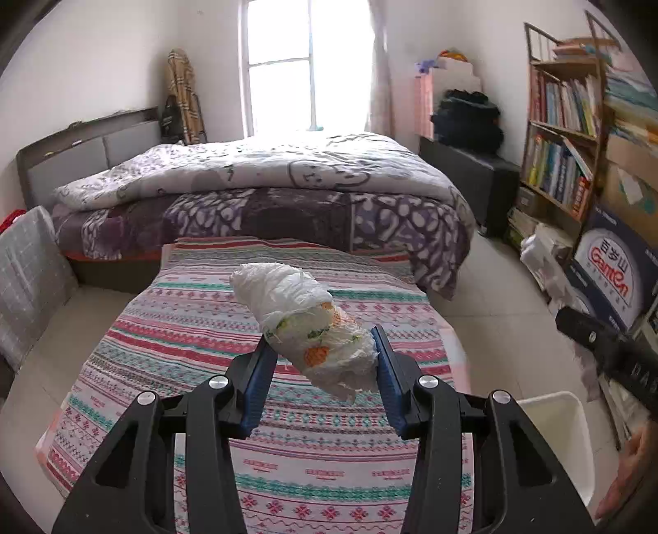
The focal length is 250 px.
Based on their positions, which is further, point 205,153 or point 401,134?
point 401,134

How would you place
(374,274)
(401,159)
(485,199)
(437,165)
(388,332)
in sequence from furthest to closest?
(437,165) > (485,199) > (401,159) > (374,274) > (388,332)

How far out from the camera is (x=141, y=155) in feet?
4.440

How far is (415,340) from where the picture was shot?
1.164ft

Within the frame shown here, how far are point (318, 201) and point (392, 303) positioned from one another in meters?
0.304

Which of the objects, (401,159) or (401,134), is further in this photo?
(401,134)

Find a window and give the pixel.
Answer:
(309,61)

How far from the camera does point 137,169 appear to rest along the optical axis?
118.3cm

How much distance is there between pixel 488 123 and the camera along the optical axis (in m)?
1.266

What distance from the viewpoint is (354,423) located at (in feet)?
0.849

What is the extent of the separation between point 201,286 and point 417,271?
46.4 cm

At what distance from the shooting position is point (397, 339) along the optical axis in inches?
14.12

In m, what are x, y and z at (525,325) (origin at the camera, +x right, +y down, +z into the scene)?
(0.705, 0.187, 0.666)

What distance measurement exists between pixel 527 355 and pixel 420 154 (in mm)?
2161

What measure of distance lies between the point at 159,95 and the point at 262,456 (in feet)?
9.478

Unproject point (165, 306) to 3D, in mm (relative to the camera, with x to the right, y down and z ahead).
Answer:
(-301, 65, 413)

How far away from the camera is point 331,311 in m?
0.106

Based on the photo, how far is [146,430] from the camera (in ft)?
0.154
